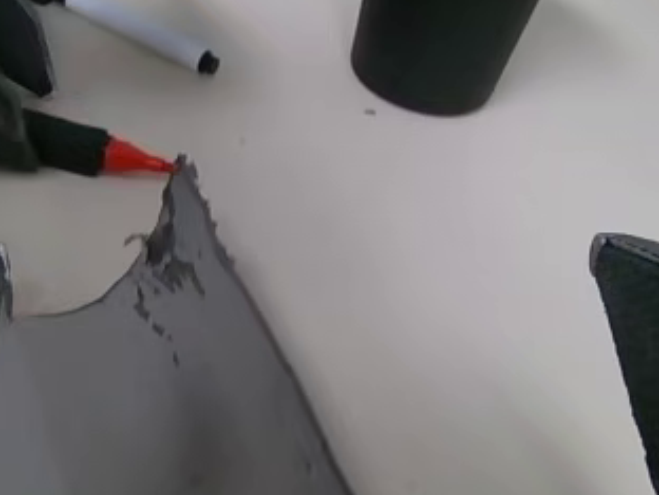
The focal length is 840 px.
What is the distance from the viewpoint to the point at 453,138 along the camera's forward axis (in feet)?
1.064

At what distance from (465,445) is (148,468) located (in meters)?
0.080

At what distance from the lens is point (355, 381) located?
0.223m

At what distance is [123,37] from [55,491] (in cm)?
20.3

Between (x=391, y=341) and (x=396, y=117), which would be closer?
(x=391, y=341)

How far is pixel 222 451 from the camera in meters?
0.195

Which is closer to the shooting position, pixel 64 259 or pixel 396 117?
pixel 64 259

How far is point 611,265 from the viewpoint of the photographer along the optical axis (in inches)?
4.06

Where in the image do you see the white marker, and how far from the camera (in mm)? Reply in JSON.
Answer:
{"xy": [134, 28], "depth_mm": 324}

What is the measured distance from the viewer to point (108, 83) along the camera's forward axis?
0.990 feet

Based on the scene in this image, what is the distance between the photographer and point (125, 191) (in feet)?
0.849

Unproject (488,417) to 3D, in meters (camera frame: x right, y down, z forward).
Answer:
(0.041, 0.044, 0.224)

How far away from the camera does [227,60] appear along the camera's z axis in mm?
330

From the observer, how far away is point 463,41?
12.23 inches

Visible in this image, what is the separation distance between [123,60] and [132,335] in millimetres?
143

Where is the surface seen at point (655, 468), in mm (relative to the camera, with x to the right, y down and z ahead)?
(34, 23, 94)
